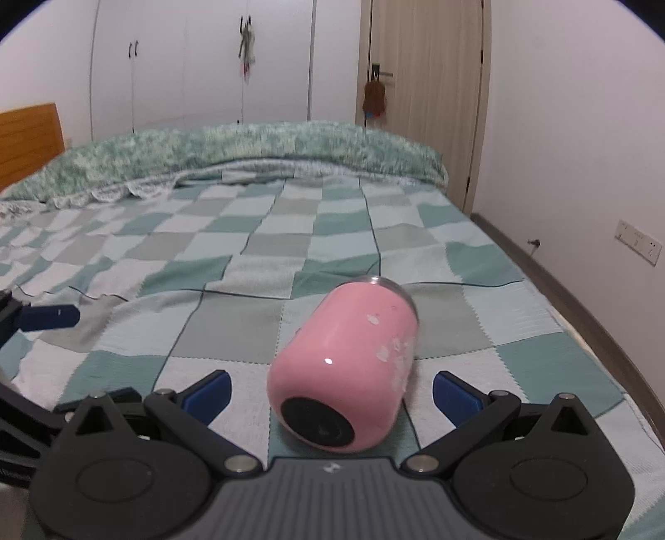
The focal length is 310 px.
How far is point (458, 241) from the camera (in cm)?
45.6
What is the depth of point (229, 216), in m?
0.573
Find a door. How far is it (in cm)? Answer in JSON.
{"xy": [420, 96], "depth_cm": 170.1}
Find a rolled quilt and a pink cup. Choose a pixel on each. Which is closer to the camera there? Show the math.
Rolled quilt: at (249, 145), depth ~ 81.5 cm
Pink cup: at (344, 366), depth ~ 16.1 cm
Comparison: 16.1 < 81.5
Closer to the camera: pink cup
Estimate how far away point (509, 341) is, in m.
0.267
